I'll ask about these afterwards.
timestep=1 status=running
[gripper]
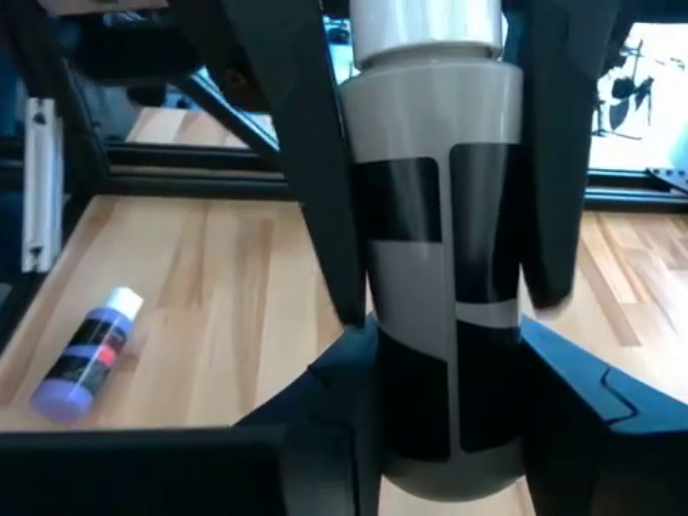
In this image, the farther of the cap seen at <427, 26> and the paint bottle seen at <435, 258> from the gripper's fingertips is the cap.
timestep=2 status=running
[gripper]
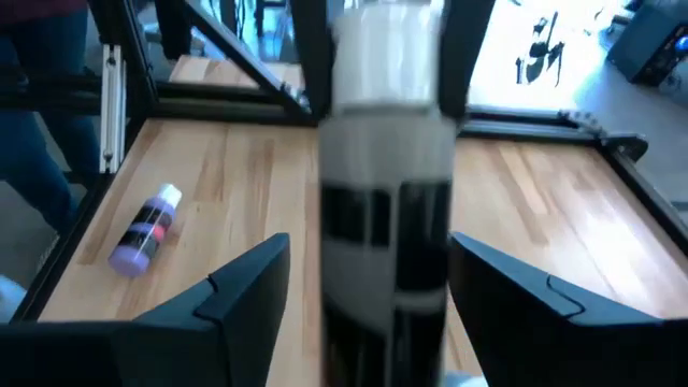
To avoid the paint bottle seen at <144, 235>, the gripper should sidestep right.
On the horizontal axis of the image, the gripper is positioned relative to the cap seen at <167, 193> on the right.
